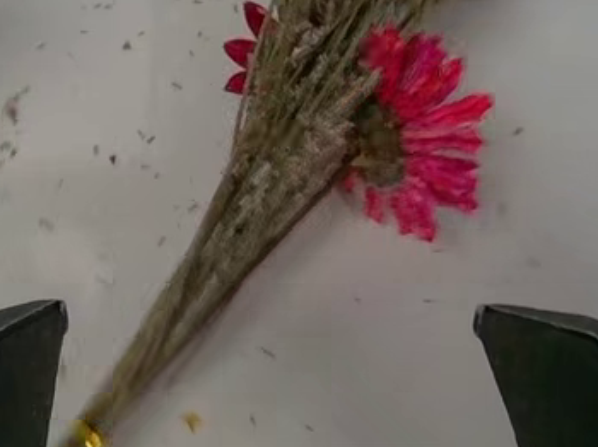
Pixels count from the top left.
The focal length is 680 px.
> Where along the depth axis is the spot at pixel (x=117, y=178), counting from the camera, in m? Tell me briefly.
That's 0.209 m.
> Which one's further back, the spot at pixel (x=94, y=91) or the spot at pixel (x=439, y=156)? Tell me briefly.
the spot at pixel (x=94, y=91)
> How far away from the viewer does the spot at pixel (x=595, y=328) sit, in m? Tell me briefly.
About 0.084 m from the camera.
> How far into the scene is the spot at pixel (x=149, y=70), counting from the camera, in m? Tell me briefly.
About 0.227 m from the camera.
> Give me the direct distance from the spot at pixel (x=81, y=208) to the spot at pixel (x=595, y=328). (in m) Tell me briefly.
Somewhere around 0.158 m.
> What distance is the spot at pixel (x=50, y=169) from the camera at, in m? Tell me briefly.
Maybe 0.208 m.
